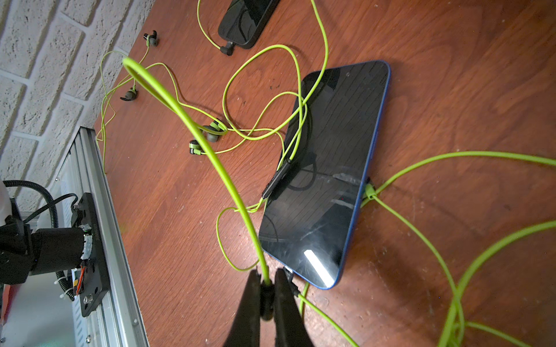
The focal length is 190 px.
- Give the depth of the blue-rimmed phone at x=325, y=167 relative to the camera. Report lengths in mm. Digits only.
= 137
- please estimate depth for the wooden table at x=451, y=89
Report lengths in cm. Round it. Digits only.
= 12
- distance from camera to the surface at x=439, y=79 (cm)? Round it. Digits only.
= 12
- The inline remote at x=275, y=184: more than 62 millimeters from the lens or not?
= yes
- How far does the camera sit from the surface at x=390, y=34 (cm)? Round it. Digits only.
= 14
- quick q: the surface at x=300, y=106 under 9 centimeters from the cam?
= no
